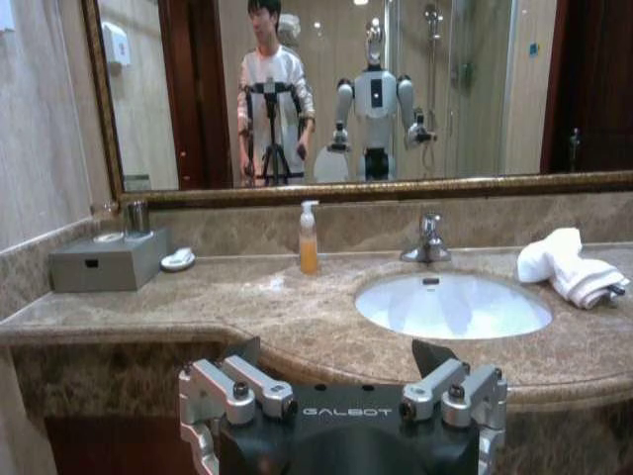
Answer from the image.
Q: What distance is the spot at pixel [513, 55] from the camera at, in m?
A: 2.257 m
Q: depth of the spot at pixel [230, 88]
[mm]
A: 2088 mm
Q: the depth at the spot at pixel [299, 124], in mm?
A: 1922 mm
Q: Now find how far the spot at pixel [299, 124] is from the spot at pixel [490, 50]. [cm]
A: 173.6 cm
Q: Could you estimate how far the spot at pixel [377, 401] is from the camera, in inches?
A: 4.9 in
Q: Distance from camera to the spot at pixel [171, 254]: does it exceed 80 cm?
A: Yes
